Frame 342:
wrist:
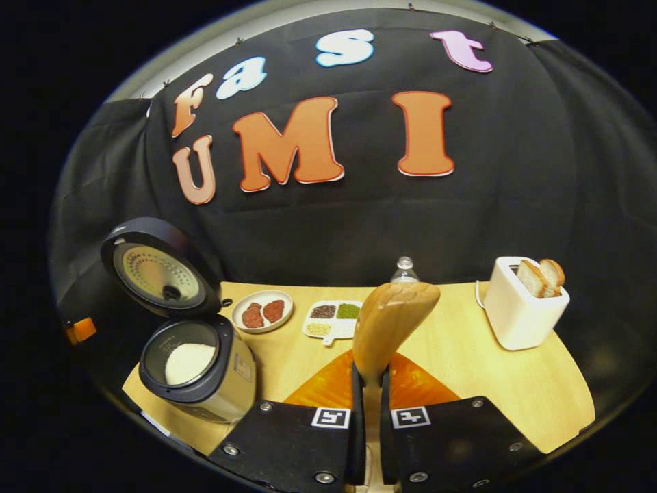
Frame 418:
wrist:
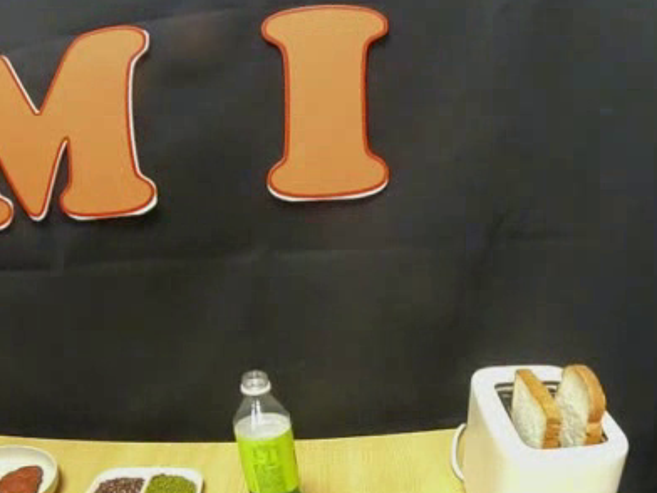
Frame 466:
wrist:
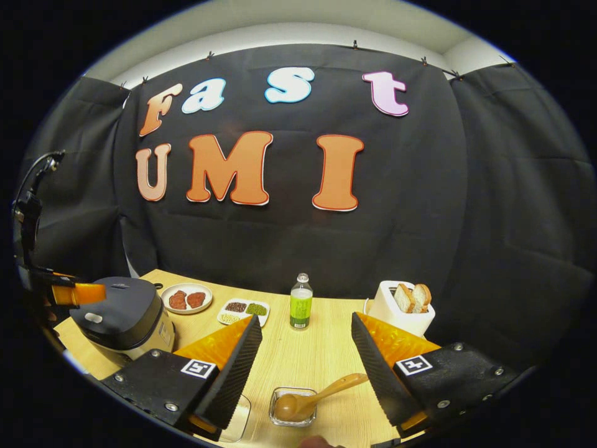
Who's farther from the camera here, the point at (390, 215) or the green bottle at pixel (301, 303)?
The point at (390, 215)

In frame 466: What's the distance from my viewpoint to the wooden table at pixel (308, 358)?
0.398 m

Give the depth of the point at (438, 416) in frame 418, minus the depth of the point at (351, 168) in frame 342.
0.179 m

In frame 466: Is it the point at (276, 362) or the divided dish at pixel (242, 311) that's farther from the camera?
The divided dish at pixel (242, 311)

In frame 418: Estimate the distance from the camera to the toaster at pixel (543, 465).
0.389 m

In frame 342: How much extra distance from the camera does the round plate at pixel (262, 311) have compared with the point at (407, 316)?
0.545 m

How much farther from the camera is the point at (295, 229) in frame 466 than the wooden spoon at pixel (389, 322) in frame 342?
0.642 m

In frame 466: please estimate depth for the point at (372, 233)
0.697 m

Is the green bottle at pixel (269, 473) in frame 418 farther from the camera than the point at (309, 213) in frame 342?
No

